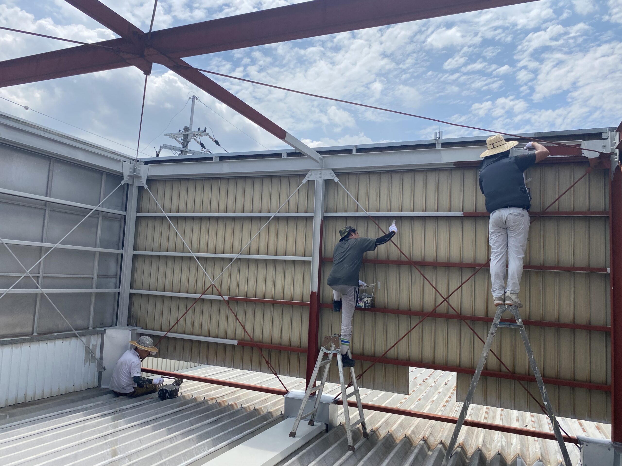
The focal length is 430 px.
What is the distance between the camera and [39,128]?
7.60m

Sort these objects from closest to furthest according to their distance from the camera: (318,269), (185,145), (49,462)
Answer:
(49,462), (318,269), (185,145)

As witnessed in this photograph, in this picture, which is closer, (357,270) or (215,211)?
(357,270)

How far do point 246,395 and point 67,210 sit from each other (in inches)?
204

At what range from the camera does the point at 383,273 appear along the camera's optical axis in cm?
753

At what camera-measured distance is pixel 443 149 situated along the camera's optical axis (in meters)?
7.03

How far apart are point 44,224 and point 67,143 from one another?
1582mm

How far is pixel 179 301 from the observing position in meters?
9.04

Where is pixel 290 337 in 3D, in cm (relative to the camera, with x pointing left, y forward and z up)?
(39, 807, -196)

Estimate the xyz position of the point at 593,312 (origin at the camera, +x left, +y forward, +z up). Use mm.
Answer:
(-4199, 6352, -1177)

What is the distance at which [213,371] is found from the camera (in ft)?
36.5

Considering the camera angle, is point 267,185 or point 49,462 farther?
point 267,185

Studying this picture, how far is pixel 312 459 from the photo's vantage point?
5.77 meters

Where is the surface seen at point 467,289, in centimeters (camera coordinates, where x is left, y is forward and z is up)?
(-254, 697, -92)

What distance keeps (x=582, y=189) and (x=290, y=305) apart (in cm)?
522

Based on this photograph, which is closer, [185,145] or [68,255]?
[68,255]

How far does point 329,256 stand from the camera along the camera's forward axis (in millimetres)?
7926

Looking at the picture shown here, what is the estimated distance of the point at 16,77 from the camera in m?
4.79

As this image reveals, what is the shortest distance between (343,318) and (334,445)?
1.92 m

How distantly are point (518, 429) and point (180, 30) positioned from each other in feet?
21.8

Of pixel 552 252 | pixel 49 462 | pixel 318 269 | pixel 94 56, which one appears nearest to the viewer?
pixel 94 56

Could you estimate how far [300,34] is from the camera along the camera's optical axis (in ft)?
12.6

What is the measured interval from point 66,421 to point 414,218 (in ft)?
21.1
